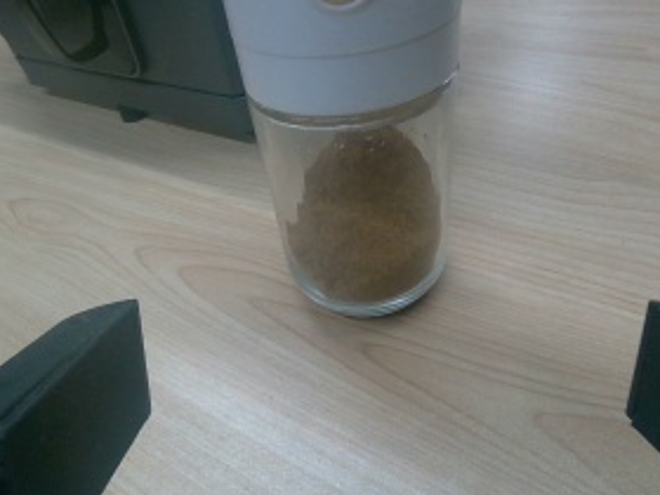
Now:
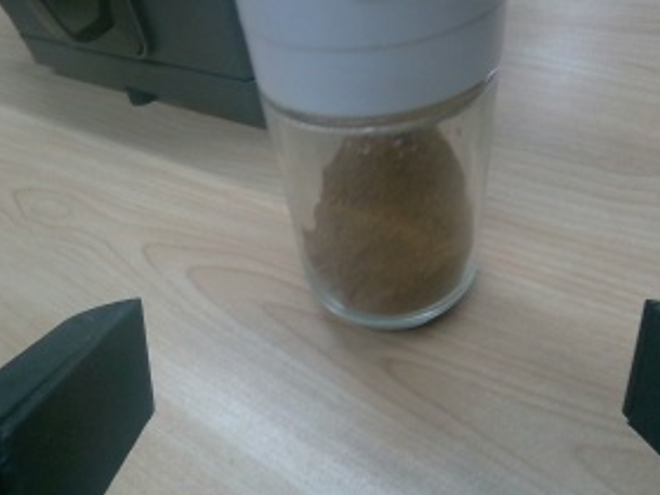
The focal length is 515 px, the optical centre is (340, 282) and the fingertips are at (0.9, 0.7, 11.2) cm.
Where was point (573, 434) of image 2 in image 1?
[533, 404]
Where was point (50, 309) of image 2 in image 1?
[48, 308]
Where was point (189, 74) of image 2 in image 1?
[179, 92]
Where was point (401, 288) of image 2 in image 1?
[376, 276]
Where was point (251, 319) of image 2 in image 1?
[238, 311]
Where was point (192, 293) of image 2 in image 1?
[183, 290]
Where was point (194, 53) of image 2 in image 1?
[184, 72]
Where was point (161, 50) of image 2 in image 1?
[153, 70]
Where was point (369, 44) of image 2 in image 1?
[342, 52]
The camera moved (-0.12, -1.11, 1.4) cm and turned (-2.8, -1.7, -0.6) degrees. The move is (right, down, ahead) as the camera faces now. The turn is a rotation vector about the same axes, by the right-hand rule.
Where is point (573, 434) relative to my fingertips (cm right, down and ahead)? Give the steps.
Match in image 1: (533, 404)
Lens distortion: small
Corrected for the turn = (533, 404) rotated by (2.8, 1.7, 0.6) degrees = (547, 381)
Shift in y = 381 - 434 = -53 px
Pixels from centre = 381 - 282 = 99 px
Depth = (focal length * move down - pixels from centre * move ahead) / shift = (515 * (-1.11) - 99 * 1.4) / (-53) = (-571.65 - 138.6) / (-53) = -710.25 / (-53) = 13.4 cm
Right of the camera = (x - centre x) * depth / focal length = (573 - 340) * 13.4 / 515 = 6.1 cm
Down from the camera = (y - centre y) * depth / focal length = (434 - 282) * 13.4 / 515 = 4.0 cm
From the fingertips = (right, down, depth) - fingertips = (6.1, 4.0, 13.4) - (0.9, 0.7, 11.2) = (5.2, 3.3, 2.2) cm
Is that point where the fingertips would close? no
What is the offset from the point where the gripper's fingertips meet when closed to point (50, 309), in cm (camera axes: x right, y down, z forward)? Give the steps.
Match in image 1: (48, 308)
Lens distortion: small
Corrected for the turn = (48, 308) rotated by (2.8, 1.7, 0.6) degrees = (68, 280)
Shift in y = 280 - 309 = -29 px
Pixels from centre = 280 - 282 = -2 px
Depth = (focal length * move down - pixels from centre * move ahead) / shift = (515 * (-1.11) - (-2) * 1.4) / (-29) = (-571.65 - (-2.8)) / (-29) = -568.85 / (-29) = 19.6 cm
Right of the camera = (x - centre x) * depth / focal length = (50 - 340) * 19.6 / 515 = -11.0 cm
Down from the camera = (y - centre y) * depth / focal length = (309 - 282) * 19.6 / 515 = 1.0 cm
From the fingertips = (right, down, depth) - fingertips = (-11.0, 1.0, 19.6) - (0.9, 0.7, 11.2) = (-11.9, 0.3, 8.4) cm
Is that point where the fingertips would close? no
